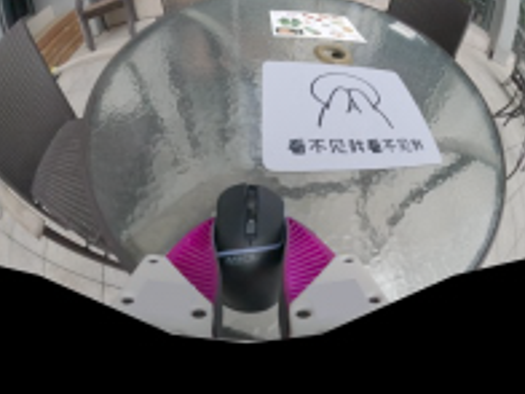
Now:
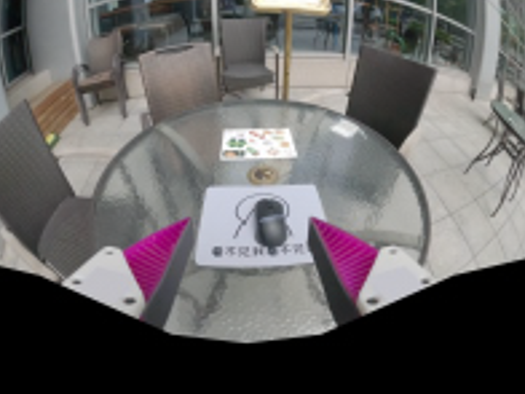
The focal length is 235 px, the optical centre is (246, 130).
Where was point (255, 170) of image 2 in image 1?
[323, 47]
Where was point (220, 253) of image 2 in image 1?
[302, 149]
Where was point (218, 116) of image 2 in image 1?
[256, 3]
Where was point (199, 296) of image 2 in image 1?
hidden
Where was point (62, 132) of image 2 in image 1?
[66, 63]
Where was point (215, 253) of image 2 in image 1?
[294, 149]
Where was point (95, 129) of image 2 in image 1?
[101, 54]
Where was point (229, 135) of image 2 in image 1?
[277, 14]
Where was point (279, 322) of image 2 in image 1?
[403, 261]
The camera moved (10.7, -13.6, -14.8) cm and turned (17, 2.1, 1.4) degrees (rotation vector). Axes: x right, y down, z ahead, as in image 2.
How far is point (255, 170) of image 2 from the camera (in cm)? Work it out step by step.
Match in image 1: (323, 47)
Lens distortion: too large to triangulate
Depth ≈ 60.8 cm
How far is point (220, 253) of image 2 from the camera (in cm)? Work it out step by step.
Match in image 1: (302, 149)
Lens distortion: too large to triangulate
Depth ≈ 40.2 cm
